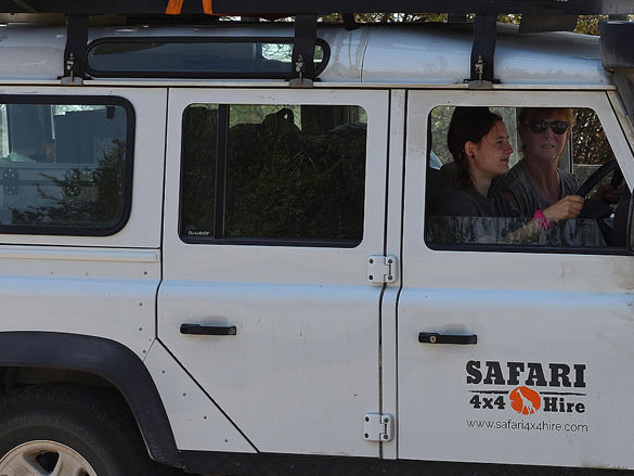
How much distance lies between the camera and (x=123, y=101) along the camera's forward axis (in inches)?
252

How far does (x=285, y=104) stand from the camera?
6.18 metres

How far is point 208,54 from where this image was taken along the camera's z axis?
20.7 ft

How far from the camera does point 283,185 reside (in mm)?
6210

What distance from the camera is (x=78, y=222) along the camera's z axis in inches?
255

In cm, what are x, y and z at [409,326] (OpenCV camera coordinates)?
(32, 31, 597)

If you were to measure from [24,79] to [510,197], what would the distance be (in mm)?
1882

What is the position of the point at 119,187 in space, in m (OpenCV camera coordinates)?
(-0.72, -0.19, 6.41)

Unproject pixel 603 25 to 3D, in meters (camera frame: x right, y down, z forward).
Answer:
(0.95, -0.71, 5.68)

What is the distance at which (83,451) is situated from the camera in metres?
6.54

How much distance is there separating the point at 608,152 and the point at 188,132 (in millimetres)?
1536

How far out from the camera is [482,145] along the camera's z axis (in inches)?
239

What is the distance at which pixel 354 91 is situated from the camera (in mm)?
6068

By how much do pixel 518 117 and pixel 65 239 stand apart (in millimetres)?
1752

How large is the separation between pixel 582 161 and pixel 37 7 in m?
2.10

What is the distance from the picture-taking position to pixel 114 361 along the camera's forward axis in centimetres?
637

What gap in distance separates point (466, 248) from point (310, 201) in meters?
0.60

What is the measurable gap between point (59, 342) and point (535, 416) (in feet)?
5.91
